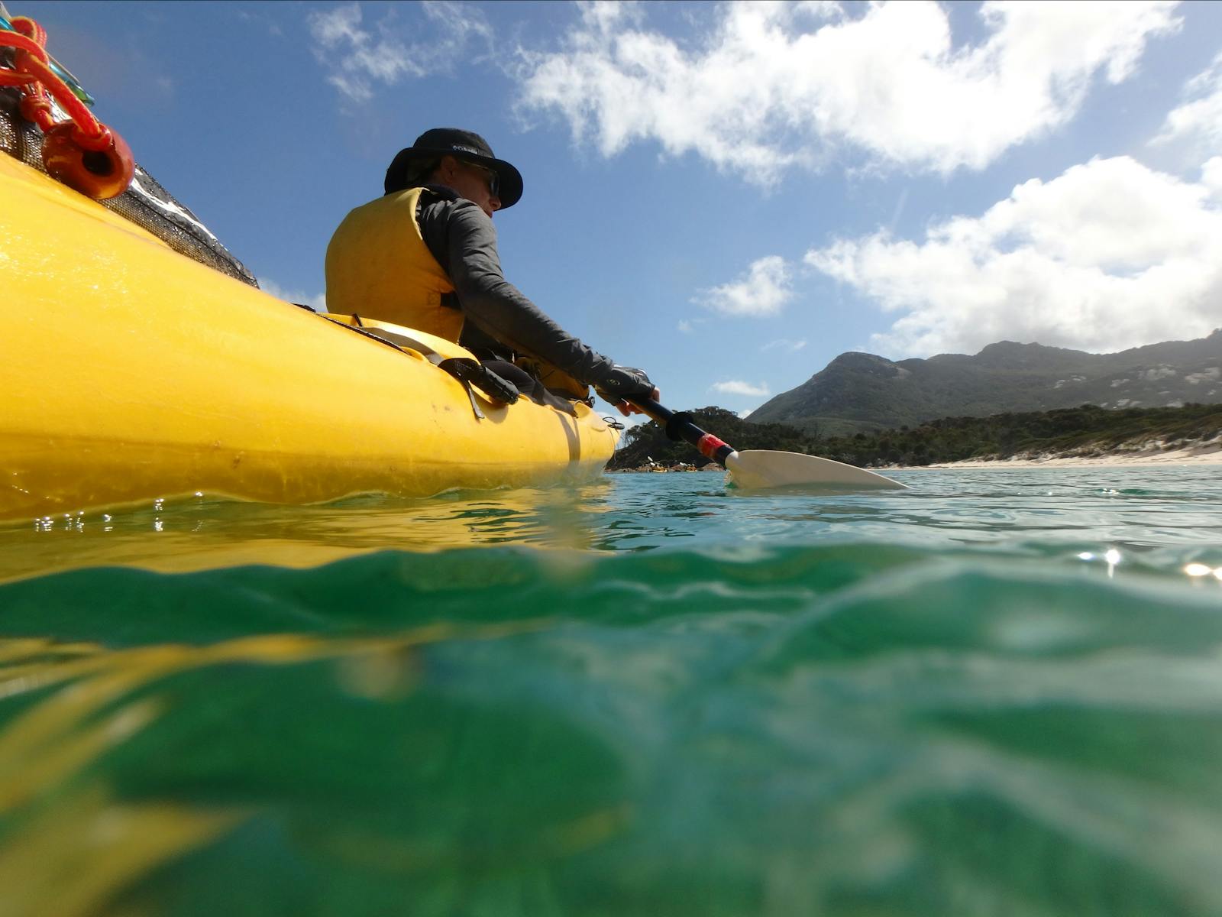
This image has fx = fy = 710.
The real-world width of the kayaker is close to 45 cm.
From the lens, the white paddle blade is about 163 cm away.
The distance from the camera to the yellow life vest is 168 cm.
